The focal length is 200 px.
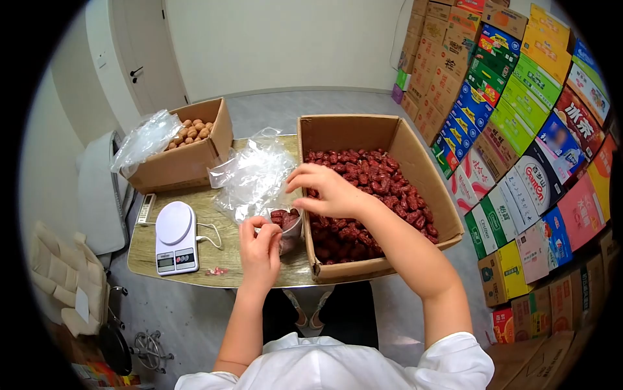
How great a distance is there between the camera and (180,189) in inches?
21.58

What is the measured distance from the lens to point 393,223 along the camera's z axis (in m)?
0.295

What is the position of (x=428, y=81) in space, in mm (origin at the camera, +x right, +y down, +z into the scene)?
(1129, -1226, 1637)

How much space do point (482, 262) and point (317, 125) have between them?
149.5 cm

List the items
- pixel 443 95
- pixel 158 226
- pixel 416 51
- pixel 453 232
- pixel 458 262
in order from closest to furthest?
pixel 453 232 < pixel 158 226 < pixel 458 262 < pixel 443 95 < pixel 416 51

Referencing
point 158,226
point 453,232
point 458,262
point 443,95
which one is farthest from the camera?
point 443,95

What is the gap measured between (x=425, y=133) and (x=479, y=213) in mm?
1113

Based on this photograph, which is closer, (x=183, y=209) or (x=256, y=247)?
(x=256, y=247)

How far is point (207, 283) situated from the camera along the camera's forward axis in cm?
42.4

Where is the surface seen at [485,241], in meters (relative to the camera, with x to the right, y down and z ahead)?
(1.236, 0.338, 1.096)

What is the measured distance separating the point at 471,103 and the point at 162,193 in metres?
2.051

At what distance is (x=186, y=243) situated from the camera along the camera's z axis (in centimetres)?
44.7

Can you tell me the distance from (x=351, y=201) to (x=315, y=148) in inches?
14.86

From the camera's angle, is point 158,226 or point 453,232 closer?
point 453,232

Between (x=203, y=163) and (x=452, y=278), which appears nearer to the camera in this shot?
(x=452, y=278)

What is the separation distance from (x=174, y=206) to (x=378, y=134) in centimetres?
69.2

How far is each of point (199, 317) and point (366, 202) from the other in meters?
1.374

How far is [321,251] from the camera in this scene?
42.7cm

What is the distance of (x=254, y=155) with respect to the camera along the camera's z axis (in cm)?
59.9

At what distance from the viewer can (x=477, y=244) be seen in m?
1.188

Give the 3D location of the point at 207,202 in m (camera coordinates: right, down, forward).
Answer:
(-0.359, 0.017, 0.554)

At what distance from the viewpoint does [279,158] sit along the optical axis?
0.605 metres

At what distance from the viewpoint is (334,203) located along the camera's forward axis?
30.8cm
